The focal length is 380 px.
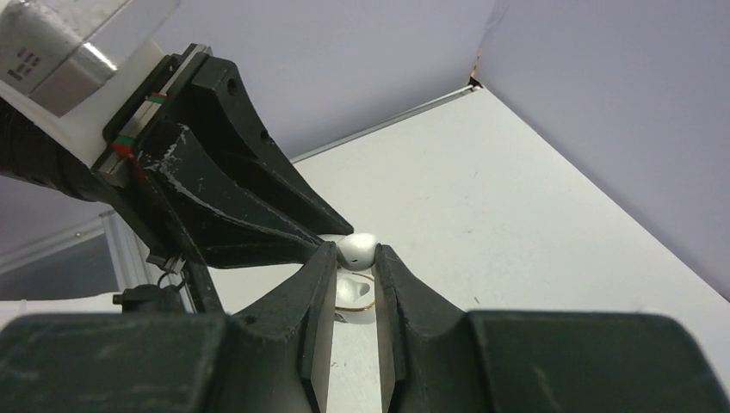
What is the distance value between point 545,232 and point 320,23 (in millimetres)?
520

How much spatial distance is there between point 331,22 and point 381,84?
0.197 m

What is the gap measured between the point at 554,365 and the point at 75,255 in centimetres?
77.4

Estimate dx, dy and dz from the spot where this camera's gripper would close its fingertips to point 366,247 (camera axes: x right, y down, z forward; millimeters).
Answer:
(4, -2, -7)

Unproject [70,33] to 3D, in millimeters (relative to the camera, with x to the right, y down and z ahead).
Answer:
(-73, -43, 92)

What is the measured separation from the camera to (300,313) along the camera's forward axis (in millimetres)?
77

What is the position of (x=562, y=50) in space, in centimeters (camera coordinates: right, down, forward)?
(36.5, -28.4, 67.5)

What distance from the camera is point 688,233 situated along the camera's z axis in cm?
61.2

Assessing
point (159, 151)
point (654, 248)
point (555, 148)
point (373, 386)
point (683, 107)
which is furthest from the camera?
point (555, 148)

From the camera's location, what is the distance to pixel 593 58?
2.070 feet

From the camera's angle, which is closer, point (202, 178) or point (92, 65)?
point (92, 65)

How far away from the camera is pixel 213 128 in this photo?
173mm

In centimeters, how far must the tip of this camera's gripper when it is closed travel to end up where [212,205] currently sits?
6.5

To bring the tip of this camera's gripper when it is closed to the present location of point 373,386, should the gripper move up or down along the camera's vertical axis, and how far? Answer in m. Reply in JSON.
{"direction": "down", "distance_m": 0.230}

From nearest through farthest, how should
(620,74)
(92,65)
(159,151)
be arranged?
(92,65) → (159,151) → (620,74)

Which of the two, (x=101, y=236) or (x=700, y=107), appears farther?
(x=101, y=236)

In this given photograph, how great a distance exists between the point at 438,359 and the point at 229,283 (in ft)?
1.967

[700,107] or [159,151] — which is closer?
[159,151]

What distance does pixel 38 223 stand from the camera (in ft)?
1.948

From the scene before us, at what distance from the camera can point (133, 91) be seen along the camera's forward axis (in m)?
0.148

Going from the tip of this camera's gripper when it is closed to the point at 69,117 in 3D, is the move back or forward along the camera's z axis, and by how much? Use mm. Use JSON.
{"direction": "back", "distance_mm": 27}

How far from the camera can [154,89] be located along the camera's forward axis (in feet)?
0.509

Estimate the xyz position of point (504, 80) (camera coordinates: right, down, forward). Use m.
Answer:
(0.316, -0.280, 0.830)

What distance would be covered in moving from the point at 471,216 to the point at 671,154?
1.058 feet

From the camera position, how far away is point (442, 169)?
0.733 m

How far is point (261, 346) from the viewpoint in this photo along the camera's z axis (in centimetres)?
4.2

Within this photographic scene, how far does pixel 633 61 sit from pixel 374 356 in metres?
0.602
